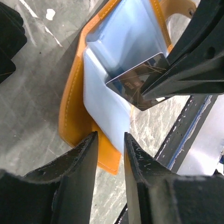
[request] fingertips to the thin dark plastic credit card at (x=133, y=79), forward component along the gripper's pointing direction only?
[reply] 5.4 centimeters
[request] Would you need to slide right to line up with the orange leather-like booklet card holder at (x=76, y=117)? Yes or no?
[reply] no
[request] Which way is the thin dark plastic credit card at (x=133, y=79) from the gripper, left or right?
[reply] right
